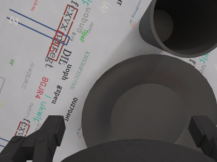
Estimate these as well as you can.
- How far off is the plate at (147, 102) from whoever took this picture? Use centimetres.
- 28.3 centimetres
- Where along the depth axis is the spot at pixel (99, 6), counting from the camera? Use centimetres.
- 25.6 centimetres
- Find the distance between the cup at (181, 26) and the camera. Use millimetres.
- 240 millimetres
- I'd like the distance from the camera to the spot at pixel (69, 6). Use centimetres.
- 25.5 centimetres
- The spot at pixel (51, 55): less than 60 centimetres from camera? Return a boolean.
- true
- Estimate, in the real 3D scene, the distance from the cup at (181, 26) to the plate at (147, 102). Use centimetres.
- 12.1 centimetres
